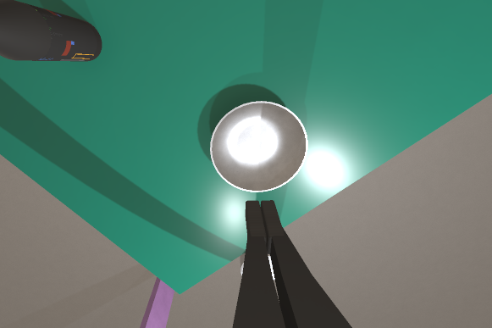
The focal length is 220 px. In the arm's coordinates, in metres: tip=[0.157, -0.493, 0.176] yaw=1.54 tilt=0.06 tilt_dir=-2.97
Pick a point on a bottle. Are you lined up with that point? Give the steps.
Bottle: at (29, 31)
Where the gripper would land: (238, 106)
Error right in the picture ≈ -0.228 m
Error up in the picture ≈ 0.101 m
Picture right, in the arm's axes = (cos(yaw), sin(yaw)) = (cos(1.54), sin(1.54)) = (0.031, 1.000)
Picture up, in the arm's axes = (-sin(yaw), cos(yaw)) = (-1.000, 0.031)
Move = error right · picture right + error up · picture up = -0.228 · (0.031, 1.000) + 0.101 · (-1.000, 0.031) = (-0.108, -0.225) m
Target = tip + move = (0.157, -0.493) + (-0.108, -0.225) = (0.049, -0.718) m
Distance to move = √((-0.108)² + (-0.225)²) = 0.250 m
Lined up (within 0.02 m)? 0.250 ≥ 0.02, so no
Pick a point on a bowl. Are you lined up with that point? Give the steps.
Bowl: at (258, 147)
Where the gripper would land: (238, 106)
Error right in the picture ≈ 0.040 m
Error up in the picture ≈ -0.084 m
Picture right, in the arm's axes = (cos(yaw), sin(yaw)) = (cos(1.54), sin(1.54)) = (0.031, 1.000)
Picture up, in the arm's axes = (-sin(yaw), cos(yaw)) = (-1.000, 0.031)
Move = error right · picture right + error up · picture up = 0.040 · (0.031, 1.000) + (-0.084) · (-1.000, 0.031) = (0.085, 0.037) m
Target = tip + move = (0.157, -0.493) + (0.085, 0.037) = (0.242, -0.456) m
Distance to move = √(0.085² + 0.037²) = 0.093 m
Lined up (within 0.02 m)? 0.093 ≥ 0.02, so no
